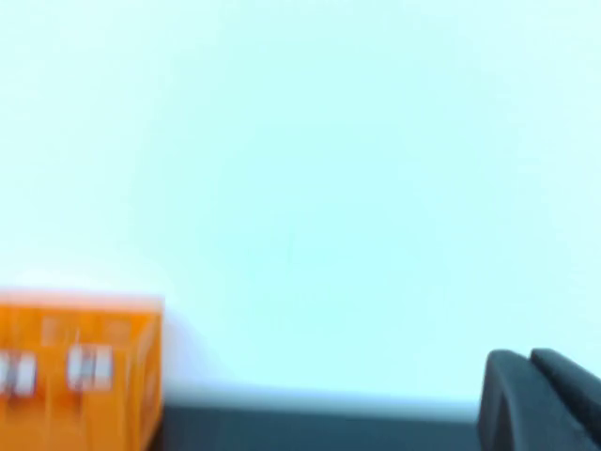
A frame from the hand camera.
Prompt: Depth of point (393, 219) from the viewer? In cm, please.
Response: 59.4

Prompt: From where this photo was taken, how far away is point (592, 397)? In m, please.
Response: 0.094

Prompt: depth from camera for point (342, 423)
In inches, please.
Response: 23.4

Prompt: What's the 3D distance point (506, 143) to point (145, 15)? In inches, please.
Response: 14.8

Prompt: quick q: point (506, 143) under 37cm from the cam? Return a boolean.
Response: False

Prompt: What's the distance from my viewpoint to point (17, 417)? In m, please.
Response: 0.482

